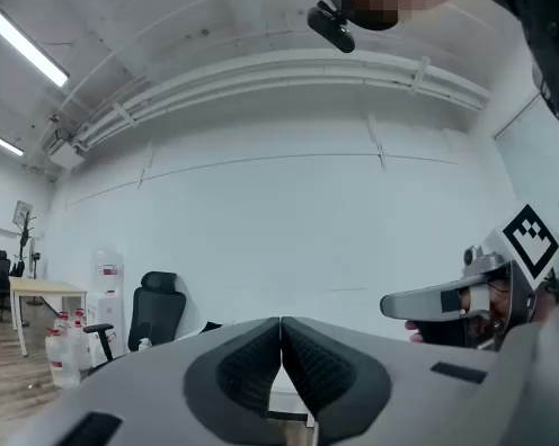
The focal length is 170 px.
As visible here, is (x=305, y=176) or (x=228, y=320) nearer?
(x=228, y=320)

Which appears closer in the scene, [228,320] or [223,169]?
[228,320]

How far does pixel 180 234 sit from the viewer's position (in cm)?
138.1

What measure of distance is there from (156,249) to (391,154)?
2.305 meters

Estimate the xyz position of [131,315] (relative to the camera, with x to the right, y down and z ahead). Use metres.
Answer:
(-1.477, 0.897, 1.219)

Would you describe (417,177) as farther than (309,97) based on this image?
No

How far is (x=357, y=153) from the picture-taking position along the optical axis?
53.06 inches

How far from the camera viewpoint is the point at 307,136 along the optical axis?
4.834ft

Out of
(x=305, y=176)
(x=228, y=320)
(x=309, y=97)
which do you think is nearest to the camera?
(x=228, y=320)

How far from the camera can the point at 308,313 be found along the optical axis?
1045 mm

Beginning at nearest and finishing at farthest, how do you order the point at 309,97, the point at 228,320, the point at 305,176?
the point at 228,320, the point at 305,176, the point at 309,97

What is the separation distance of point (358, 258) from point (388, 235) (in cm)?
28.5

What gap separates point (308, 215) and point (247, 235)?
0.485 metres

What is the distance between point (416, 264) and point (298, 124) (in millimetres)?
1579

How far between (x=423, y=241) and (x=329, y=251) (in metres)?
0.741

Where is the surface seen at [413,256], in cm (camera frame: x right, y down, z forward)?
(97.6, 22.9, 104.0)

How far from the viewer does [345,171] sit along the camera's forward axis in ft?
4.319

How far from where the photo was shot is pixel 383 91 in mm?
1560

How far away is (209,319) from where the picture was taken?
1126mm

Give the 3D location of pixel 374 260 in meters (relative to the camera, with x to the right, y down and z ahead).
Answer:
(0.668, 0.258, 1.081)

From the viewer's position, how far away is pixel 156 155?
177.1cm

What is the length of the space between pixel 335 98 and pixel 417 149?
3.260 ft

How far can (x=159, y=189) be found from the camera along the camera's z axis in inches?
62.61
